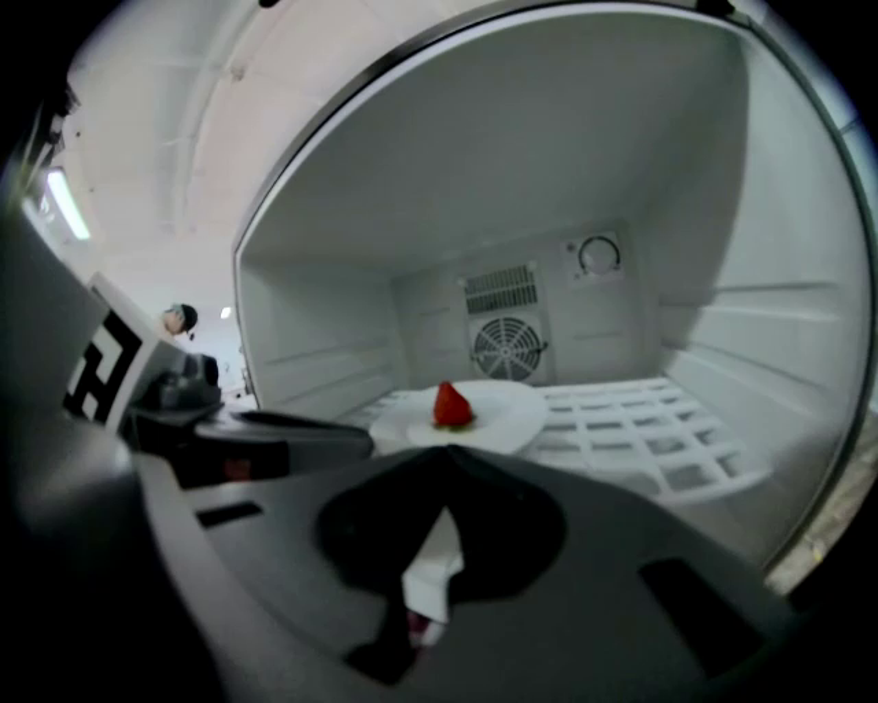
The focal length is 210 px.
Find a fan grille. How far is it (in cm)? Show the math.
Position in the image: (508, 348)
Opposite edges: (473, 346), (540, 351)
Size in pixels = √((540 − 473)² + (351 − 346)²) = 67 px
Real size ≈ 8.1 cm
Distance from the camera = focal length × real size / size in pixels = 210 × 8.1 / 67 = 25.4 cm
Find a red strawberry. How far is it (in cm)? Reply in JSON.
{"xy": [453, 411], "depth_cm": 16.6}
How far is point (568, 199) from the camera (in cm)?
13.8
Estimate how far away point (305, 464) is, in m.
0.083
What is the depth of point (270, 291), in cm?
16.7
